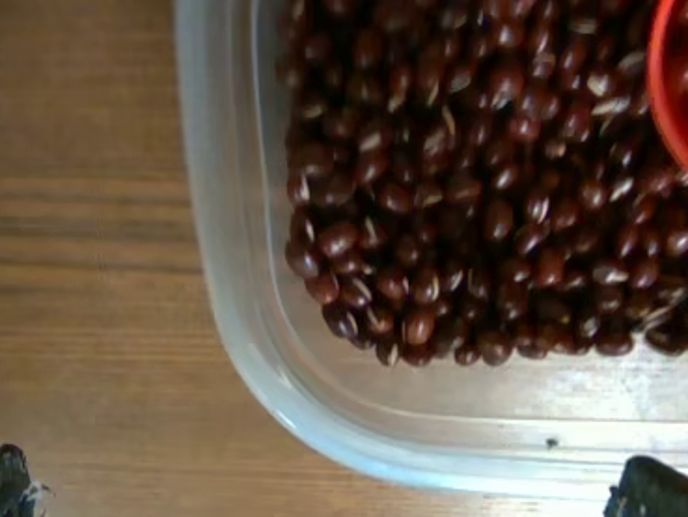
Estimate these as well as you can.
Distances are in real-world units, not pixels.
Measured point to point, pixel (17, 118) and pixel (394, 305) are 119mm apart.
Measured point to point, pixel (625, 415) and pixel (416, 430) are 107mm apart.
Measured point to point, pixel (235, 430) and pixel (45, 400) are 65mm apart.
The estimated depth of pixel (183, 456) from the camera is 204mm.
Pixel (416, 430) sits 111mm from the camera.
